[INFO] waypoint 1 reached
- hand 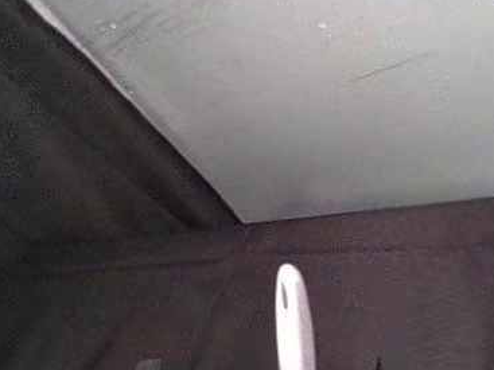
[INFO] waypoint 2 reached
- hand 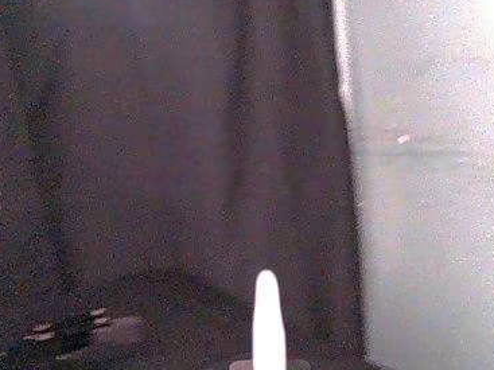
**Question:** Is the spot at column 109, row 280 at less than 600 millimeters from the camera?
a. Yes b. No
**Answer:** b

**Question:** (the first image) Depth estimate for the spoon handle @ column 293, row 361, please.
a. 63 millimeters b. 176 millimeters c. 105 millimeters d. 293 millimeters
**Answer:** b

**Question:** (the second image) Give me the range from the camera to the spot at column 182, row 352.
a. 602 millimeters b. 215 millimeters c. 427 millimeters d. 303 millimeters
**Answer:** a

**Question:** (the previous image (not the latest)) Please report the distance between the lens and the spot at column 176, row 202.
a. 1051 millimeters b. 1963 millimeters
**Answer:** a

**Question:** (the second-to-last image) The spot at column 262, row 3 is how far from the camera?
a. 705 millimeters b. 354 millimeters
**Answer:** a

